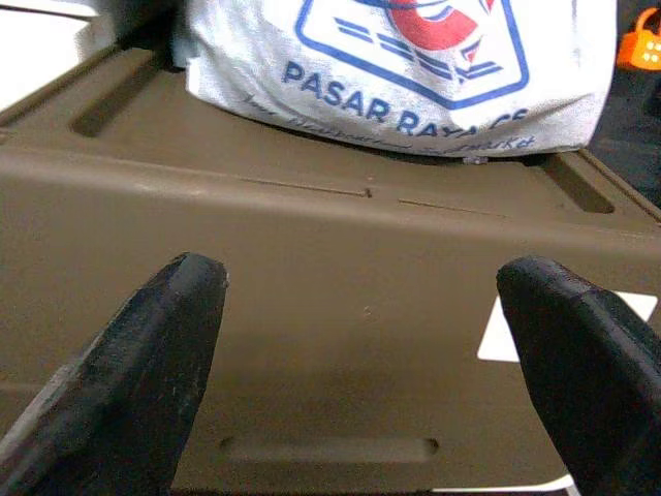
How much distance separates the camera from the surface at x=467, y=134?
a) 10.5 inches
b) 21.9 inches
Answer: a)
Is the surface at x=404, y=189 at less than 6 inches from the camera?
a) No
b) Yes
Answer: a)
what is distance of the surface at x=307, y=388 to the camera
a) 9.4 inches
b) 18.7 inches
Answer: a)
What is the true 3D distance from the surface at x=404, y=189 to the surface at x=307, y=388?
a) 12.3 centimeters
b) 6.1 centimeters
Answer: a)
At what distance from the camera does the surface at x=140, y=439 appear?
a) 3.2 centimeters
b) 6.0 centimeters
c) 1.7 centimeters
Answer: b)
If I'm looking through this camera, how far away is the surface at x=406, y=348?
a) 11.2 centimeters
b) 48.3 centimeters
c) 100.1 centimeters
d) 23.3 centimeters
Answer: d)
